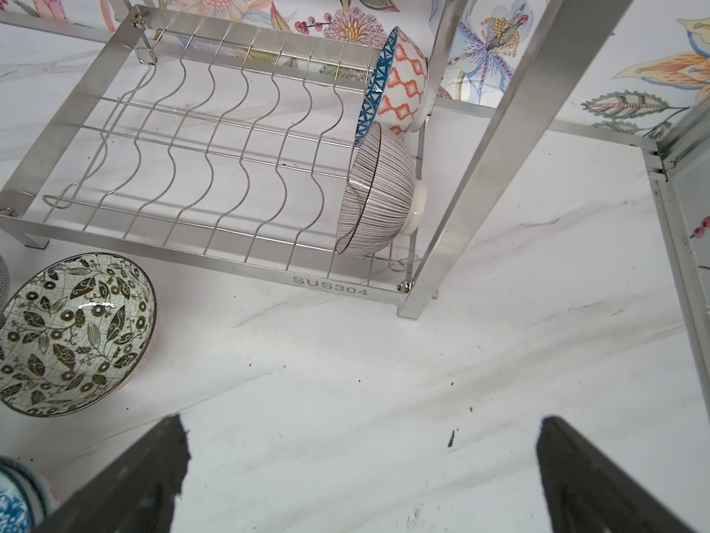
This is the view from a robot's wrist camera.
Is the striped bowl @ (381, 193) located more than 10 mm to one side of the gripper's pointing line? True or false? Answer: true
For the striped bowl @ (381, 193) to reach the blue-triangle bowl @ (395, 82), which vertical direction in the image does it need to move? Answer: up
Determine whether the gripper lies to the right or left of the blue-triangle bowl @ (395, 82) in image coordinates. Answer: left
